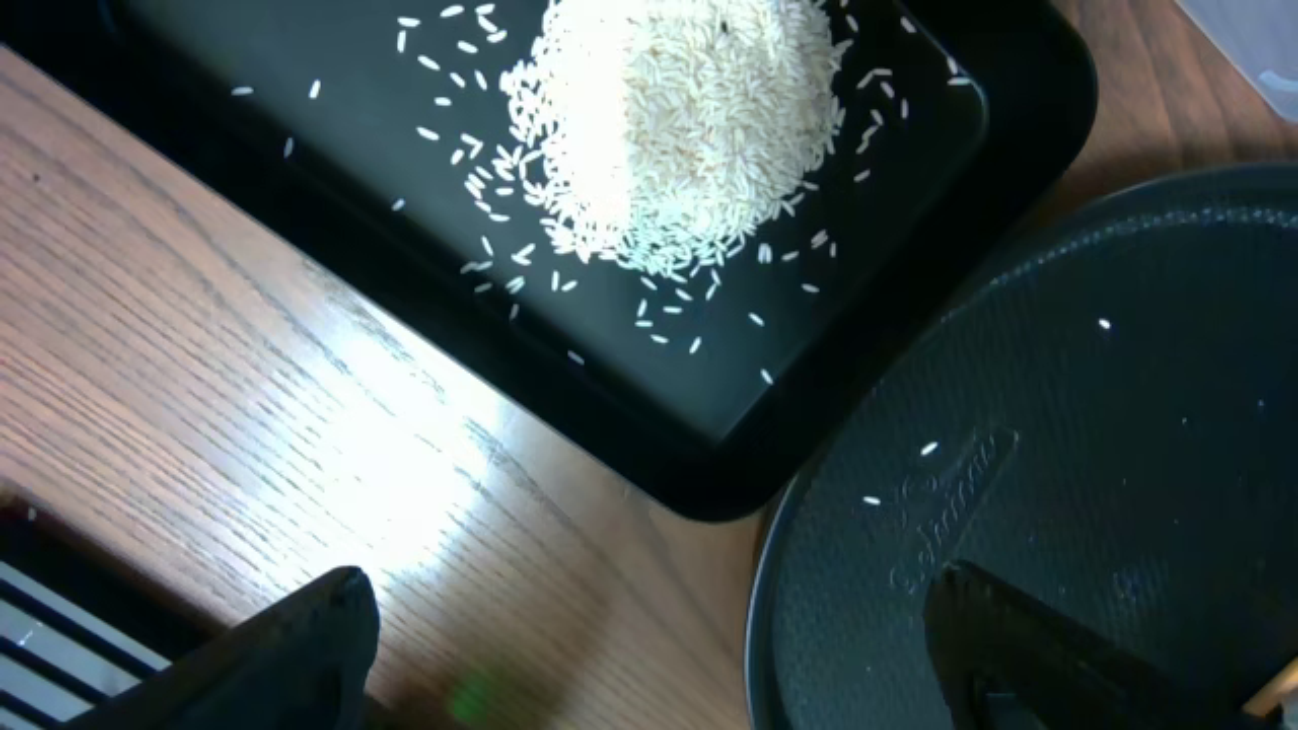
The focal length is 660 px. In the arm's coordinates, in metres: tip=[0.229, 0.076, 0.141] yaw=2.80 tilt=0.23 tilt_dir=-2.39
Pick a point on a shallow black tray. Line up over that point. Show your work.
Shallow black tray: at (678, 416)
Going straight down, the gripper lands at: (606, 356)
Gap right in the image ≈ 0.026 m
Gap up in the image ≈ -0.024 m
Image right, in the arm's axes = (cos(yaw), sin(yaw)) = (cos(2.80), sin(2.80)) = (-0.942, 0.335)
Image up, in the arm's axes = (-sin(yaw), cos(yaw)) = (-0.335, -0.942)
Move = gap right · image right + gap up · image up = 0.026 · (-0.942, 0.335) + (-0.024) · (-0.335, -0.942) = (-0.016, 0.031) m
New position = tip + move = (0.229, 0.076) + (-0.016, 0.031) = (0.213, 0.107) m
Distance to move = √((-0.016)² + 0.031²) = 0.035 m
Lined up already (within 0.02 m)? 0.035 ≥ 0.02, so no
